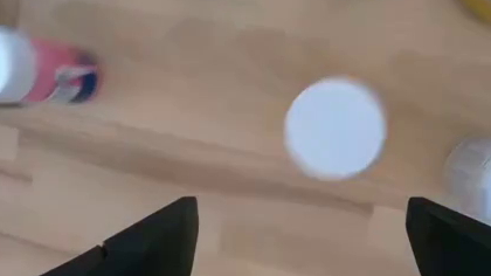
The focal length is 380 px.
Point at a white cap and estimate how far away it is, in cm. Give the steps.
Position in the image: (334, 128)
Edge pixels: (285, 129), (386, 129)
Size in the image = 386 - 285 = 101 px
Real size ≈ 4.5 cm
Depth = focal length × real size / size in the image = 380 × 4.5 / 101 = 16.9 cm
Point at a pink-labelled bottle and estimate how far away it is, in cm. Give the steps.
Position in the image: (9, 68)
Edge pixels: (22, 34), (22, 103)
Size in the image = 103 - 34 = 69 px
Real size ≈ 3.6 cm
Depth = focal length × real size / size in the image = 380 × 3.6 / 69 = 19.8 cm
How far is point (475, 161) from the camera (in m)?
0.189
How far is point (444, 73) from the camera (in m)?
0.223
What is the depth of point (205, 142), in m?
0.255
